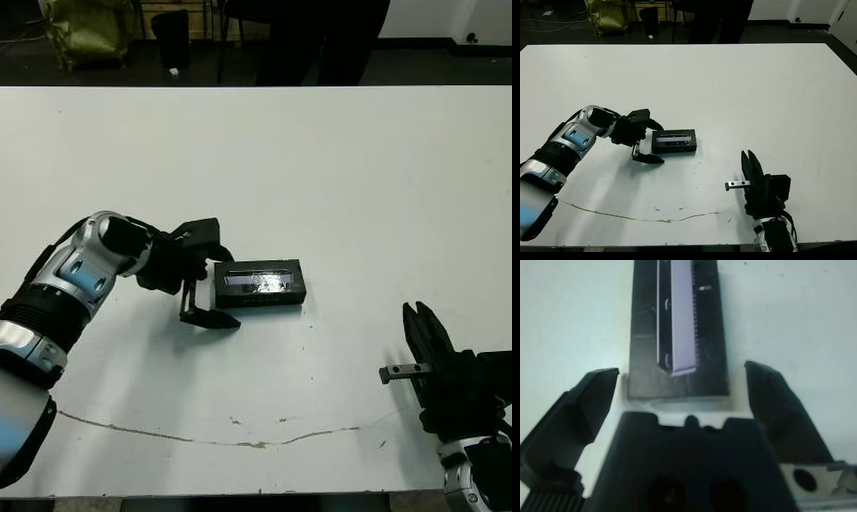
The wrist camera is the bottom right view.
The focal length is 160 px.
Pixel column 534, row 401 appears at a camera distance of 14 centimeters.
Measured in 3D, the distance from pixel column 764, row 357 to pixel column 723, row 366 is 5 centimeters.
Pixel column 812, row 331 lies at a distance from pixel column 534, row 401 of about 26 centimeters.
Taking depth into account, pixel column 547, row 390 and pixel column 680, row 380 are 13 centimeters apart.
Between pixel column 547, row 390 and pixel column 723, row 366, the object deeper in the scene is pixel column 547, row 390.
